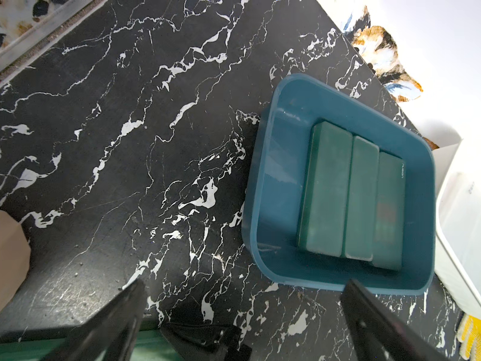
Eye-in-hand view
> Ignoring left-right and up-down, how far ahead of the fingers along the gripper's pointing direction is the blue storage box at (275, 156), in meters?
0.237m
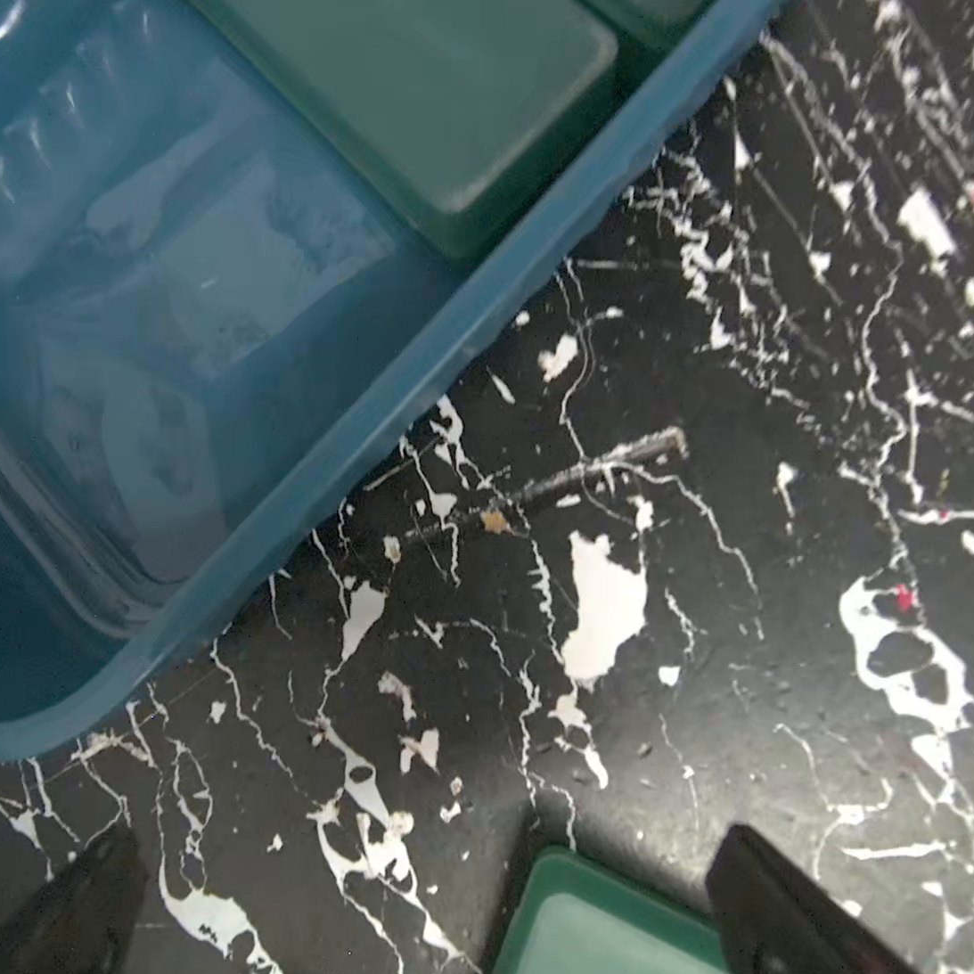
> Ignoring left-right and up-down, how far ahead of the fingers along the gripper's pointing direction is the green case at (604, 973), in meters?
0.022m
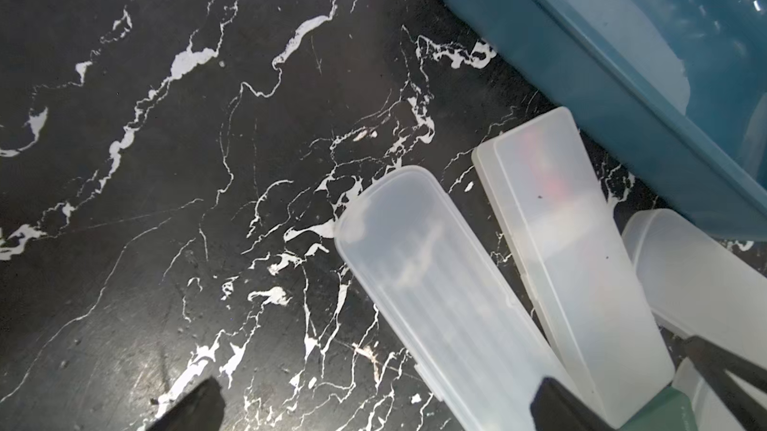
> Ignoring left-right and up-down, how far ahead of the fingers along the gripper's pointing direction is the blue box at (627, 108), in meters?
0.136m
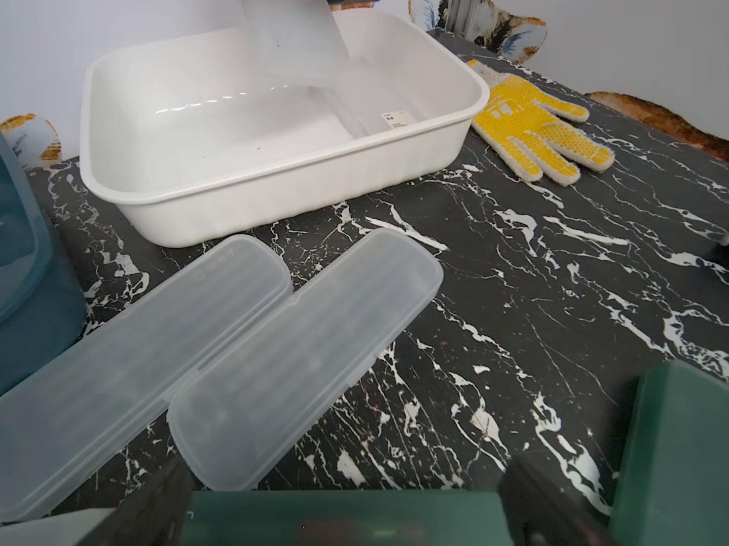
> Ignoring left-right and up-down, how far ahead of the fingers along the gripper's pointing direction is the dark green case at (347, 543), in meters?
0.032m
